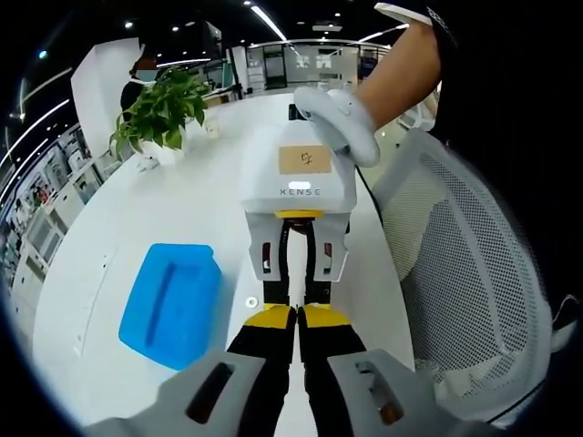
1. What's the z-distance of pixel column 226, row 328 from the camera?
About 20.5cm
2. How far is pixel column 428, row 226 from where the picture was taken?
About 24.7cm
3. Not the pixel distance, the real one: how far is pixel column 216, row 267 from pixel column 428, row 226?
About 32.2cm
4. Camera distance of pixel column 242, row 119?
About 86.8cm
